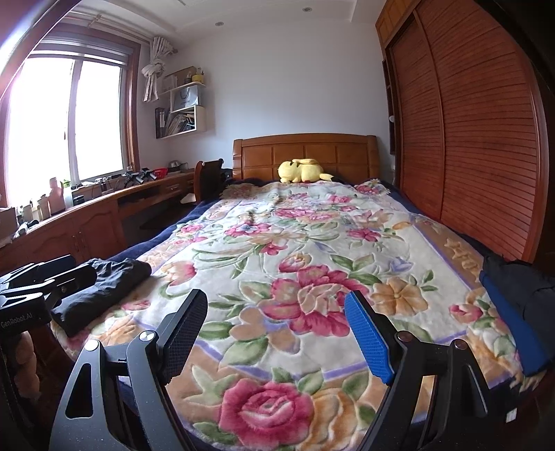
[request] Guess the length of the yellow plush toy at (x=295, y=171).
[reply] approx. 364 mm
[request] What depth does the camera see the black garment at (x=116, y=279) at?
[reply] approx. 534 mm
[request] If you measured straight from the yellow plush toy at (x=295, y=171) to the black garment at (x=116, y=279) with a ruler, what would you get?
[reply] approx. 1500 mm
